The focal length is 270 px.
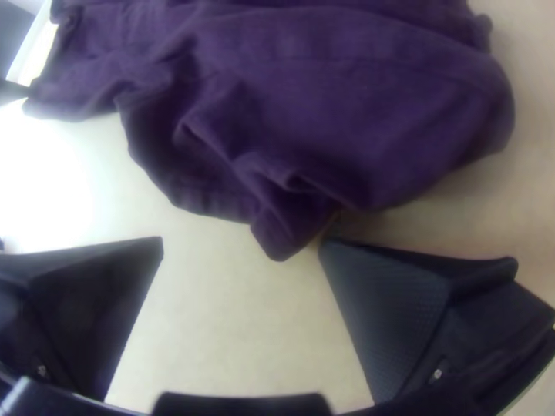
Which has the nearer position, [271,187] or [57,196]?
[271,187]

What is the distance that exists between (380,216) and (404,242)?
0.057 feet

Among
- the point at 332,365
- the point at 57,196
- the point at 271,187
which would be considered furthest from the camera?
the point at 57,196

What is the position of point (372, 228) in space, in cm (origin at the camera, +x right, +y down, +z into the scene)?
(4.3, 1.0, 11.3)

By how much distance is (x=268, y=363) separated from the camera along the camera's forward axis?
0.126m

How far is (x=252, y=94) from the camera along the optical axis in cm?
10.4

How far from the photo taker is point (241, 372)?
0.130m

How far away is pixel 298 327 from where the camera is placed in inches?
4.84

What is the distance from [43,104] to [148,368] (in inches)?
13.49

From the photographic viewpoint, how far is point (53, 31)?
29.3 cm

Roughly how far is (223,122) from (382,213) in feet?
0.256

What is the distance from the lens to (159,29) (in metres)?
0.117

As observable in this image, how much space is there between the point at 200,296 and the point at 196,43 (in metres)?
0.136

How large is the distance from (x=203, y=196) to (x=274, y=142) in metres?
0.041

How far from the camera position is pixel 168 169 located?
11.5cm

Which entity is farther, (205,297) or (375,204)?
(205,297)

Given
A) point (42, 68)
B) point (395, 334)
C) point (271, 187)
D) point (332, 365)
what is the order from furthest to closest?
point (42, 68) > point (332, 365) > point (271, 187) > point (395, 334)

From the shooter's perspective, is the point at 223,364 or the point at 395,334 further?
the point at 223,364

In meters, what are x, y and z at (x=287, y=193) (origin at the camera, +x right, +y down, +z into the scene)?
(0.004, -0.005, 0.096)

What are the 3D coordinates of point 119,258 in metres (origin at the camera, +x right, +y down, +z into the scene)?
(-0.049, 0.017, 0.072)

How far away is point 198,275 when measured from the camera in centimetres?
14.2

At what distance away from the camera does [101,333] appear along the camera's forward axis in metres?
0.061

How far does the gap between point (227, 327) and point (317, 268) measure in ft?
0.198
